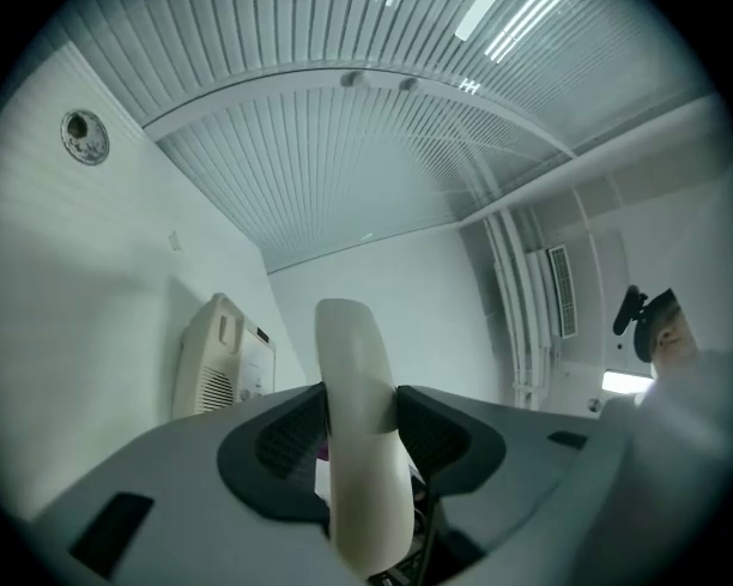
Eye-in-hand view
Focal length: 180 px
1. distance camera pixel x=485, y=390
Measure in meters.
1.923 meters
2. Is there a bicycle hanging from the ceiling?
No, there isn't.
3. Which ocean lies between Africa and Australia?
The Indian Ocean lies between Africa and Australia.
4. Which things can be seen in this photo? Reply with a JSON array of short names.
["ridged ceiling", "ceiling lights", "white walls", "round wall fitting", "beige wall device", "pale elongated object", "gripper fingers", "pipes", "vent", "person in a dark cap"]
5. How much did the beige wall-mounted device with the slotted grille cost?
Can't tell from the photo.
